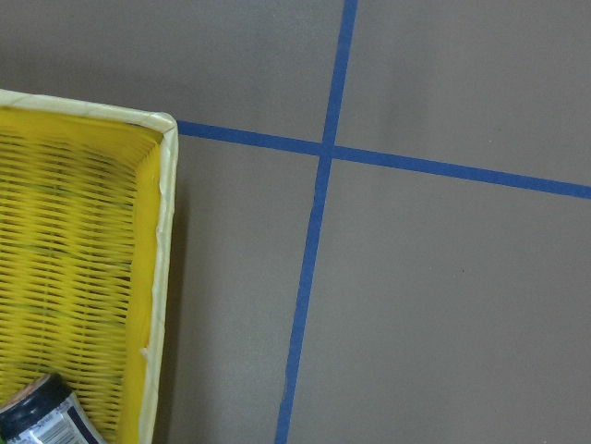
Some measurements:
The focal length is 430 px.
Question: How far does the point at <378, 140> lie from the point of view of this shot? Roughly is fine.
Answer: About 34 centimetres

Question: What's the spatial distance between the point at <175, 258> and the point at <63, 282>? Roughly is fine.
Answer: About 8 centimetres

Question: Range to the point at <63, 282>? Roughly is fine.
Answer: About 32 centimetres

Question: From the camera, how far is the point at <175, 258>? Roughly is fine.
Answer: About 33 centimetres

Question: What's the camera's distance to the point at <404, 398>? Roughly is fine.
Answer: About 36 centimetres

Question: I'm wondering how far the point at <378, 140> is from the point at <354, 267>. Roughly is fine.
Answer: About 10 centimetres

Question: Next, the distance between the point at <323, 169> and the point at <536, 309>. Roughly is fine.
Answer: About 21 centimetres

